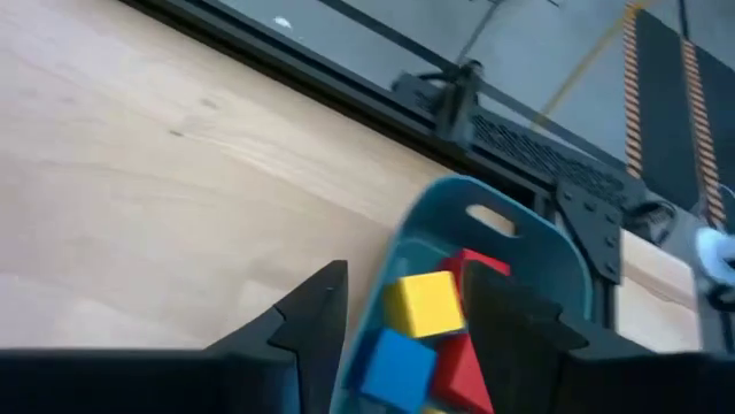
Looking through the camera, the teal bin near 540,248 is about 209 millimetres away.
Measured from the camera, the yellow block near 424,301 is 187 millimetres away.
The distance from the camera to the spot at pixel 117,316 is 167 millimetres.
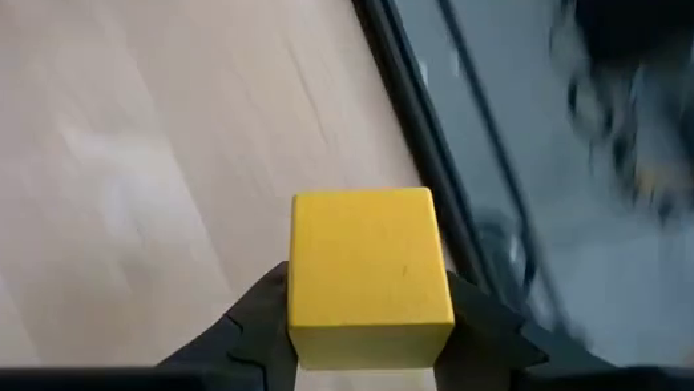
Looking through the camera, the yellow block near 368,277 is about 79 millimetres away.
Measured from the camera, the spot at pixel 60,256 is 196 millimetres away.
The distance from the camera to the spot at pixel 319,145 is 279 millimetres.
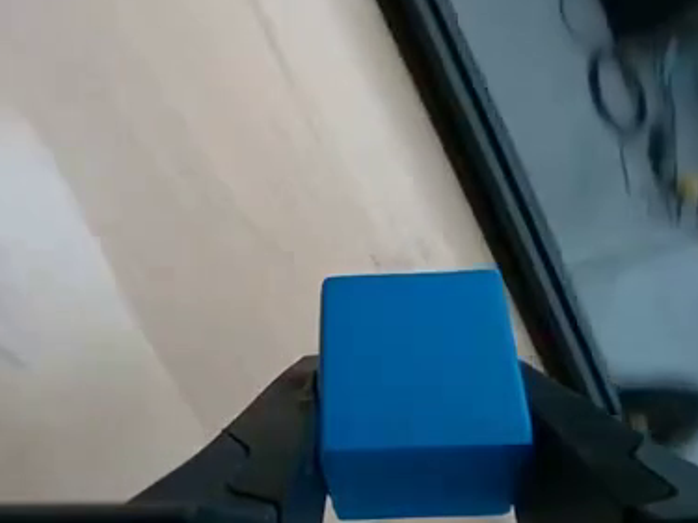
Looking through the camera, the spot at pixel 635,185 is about 2029 millimetres away.
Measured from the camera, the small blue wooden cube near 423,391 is 84 millimetres away.
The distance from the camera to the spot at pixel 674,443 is 289 millimetres.
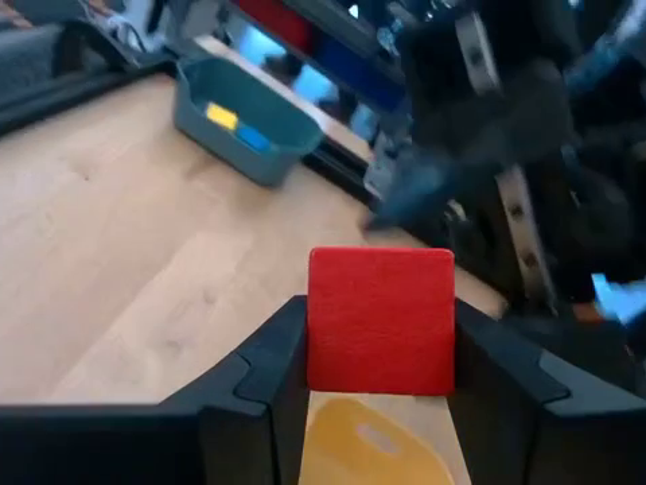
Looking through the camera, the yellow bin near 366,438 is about 275 millimetres away.
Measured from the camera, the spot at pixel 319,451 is 286 millimetres away.
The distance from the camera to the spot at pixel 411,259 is 88 millimetres.
